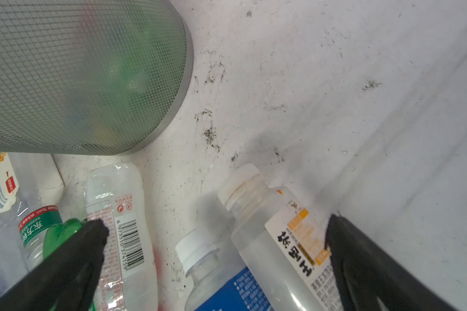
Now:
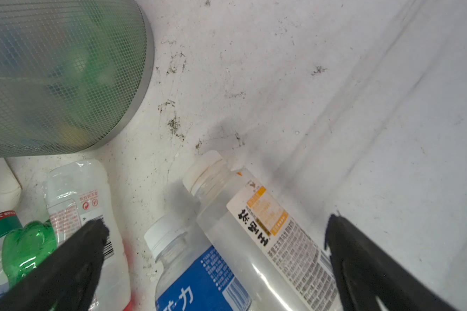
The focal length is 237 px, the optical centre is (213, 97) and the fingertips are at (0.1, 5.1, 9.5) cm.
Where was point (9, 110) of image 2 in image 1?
[58, 109]
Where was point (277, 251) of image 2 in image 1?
[322, 284]
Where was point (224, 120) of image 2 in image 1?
[262, 133]
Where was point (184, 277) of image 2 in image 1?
[216, 298]
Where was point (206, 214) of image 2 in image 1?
[242, 232]
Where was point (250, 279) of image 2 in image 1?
out of view
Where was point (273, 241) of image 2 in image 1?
[317, 272]
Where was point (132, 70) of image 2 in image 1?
[171, 77]
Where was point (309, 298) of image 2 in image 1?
out of view
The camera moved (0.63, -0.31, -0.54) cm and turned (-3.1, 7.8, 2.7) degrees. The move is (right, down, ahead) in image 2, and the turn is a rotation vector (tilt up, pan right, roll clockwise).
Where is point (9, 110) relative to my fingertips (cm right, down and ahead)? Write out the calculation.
Same point in image 1: (58, 109)
Lens distortion: small
Corrected for the turn = (58, 109) rotated by (3.1, -7.8, -2.7) degrees = (8, 106)
Disparity in y = 106 - 110 = -4 px, too small to triangulate
Depth by eye ≈ 17.0 cm
Right of the camera = (x - centre x) · depth / focal length = (9 - 213) · 17.0 / 237 = -14.6 cm
Down from the camera = (y - centre y) · depth / focal length = (110 - 97) · 17.0 / 237 = 0.9 cm
From the fingertips = (right, down, depth) - fingertips = (-14.6, 0.9, 17.0) - (0.1, 5.1, 9.5) = (-14.7, -4.2, 7.5) cm
Would closing now pinch that exact spot? no
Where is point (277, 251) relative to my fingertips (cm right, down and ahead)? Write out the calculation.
Same point in image 1: (322, 284)
Lens distortion: small, but non-square pixels can throw off triangulation
Depth by eye ≈ 15.6 cm
Right of the camera ≈ 4.2 cm
Down from the camera ≈ 9.5 cm
From the fingertips = (right, down, depth) - fingertips = (4.2, 9.5, 15.6) - (0.1, 5.1, 9.5) = (4.1, 4.4, 6.1) cm
Would closing now pinch that exact spot? no
